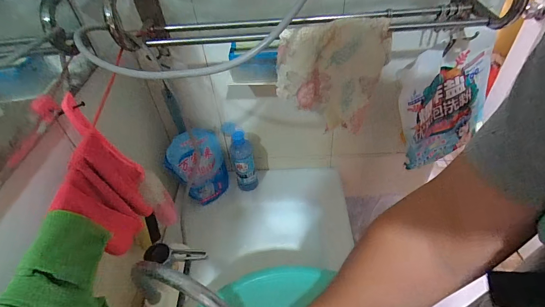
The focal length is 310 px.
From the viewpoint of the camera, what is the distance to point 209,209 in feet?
2.257

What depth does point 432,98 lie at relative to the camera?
57.6 cm

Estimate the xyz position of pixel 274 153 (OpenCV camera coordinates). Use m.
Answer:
(0.005, -0.001, 0.739)

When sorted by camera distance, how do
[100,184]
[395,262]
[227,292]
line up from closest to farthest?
[395,262], [100,184], [227,292]

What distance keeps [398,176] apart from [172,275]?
23.58 inches

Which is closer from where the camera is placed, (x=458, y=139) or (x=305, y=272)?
(x=305, y=272)

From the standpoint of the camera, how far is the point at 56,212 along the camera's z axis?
1.007ft

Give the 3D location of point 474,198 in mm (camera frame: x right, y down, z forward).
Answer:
(181, 40, 276)

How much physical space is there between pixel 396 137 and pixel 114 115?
2.000 ft

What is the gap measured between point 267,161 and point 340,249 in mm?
270

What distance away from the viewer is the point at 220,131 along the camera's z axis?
0.681m

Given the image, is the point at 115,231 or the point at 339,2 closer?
the point at 115,231

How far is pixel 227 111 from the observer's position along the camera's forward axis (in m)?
0.664

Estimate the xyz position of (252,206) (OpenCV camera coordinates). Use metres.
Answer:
(-0.046, 0.120, 0.703)

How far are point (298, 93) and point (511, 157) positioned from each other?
312 millimetres

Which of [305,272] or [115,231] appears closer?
[115,231]

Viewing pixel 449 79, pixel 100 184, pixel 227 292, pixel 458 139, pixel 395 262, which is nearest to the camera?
pixel 395 262

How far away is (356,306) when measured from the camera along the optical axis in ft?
1.205

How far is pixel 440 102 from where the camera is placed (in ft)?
1.972

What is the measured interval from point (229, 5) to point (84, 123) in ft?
0.957

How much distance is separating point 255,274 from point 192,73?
1.062ft

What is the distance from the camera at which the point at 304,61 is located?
46.5cm

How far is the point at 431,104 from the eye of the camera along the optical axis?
0.582 meters
